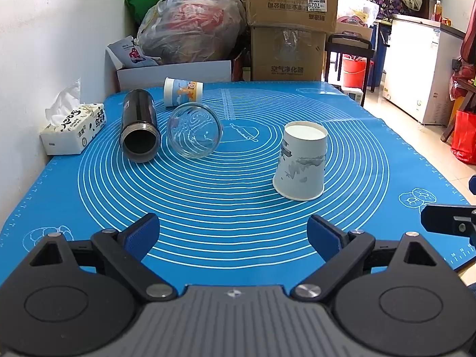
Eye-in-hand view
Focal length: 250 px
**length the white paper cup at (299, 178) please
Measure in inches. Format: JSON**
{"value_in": 3.8}

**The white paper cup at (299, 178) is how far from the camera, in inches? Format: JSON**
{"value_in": 11.2}

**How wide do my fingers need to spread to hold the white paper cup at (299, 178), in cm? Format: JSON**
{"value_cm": 5.4}

